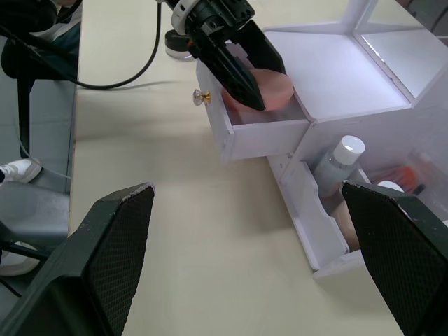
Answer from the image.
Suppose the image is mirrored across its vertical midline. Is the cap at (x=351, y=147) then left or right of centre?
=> left
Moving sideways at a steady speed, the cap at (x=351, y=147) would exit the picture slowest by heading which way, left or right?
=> left
